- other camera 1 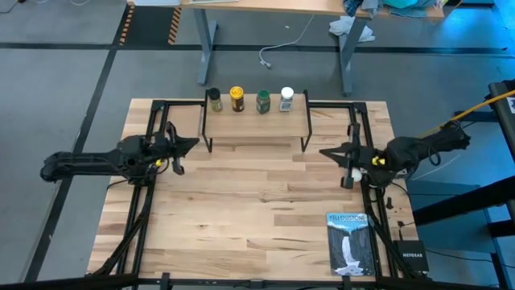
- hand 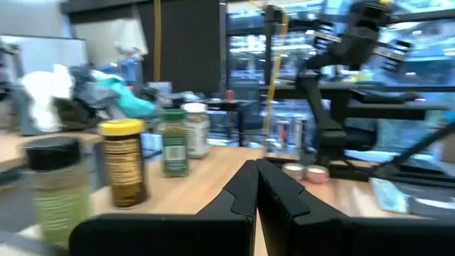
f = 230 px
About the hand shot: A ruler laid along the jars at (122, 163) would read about 11.0 cm.
